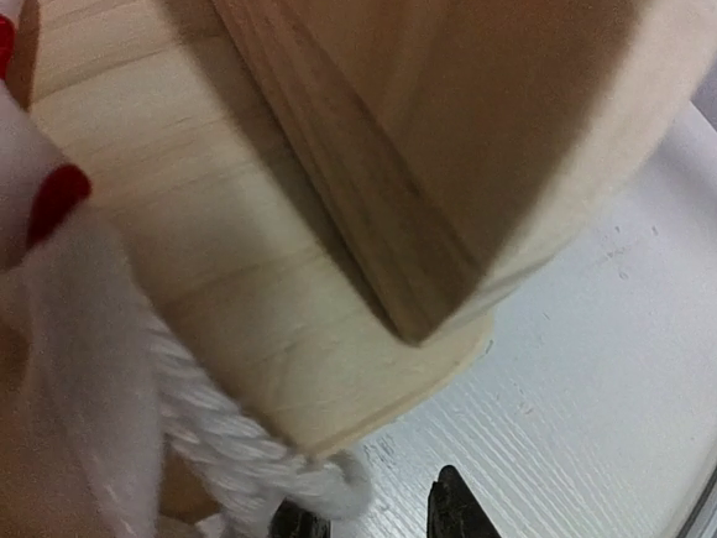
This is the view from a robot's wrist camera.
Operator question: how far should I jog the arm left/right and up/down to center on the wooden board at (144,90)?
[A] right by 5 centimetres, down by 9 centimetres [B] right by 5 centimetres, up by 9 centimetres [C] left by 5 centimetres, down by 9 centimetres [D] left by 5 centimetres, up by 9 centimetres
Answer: D
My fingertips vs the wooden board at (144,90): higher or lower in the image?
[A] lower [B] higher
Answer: A
